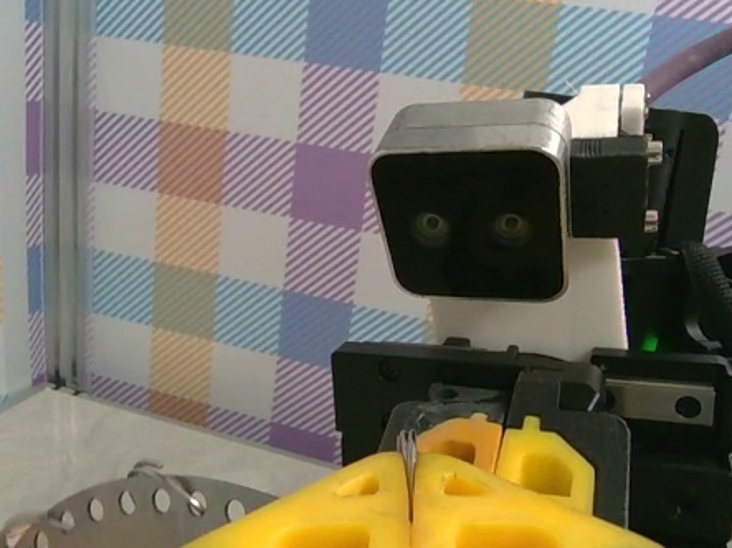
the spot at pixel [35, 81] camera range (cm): 76.4
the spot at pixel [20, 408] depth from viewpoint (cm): 77.6
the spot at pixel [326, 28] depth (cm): 69.0
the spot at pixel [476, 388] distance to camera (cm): 16.2
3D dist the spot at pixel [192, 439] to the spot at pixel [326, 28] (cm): 47.9
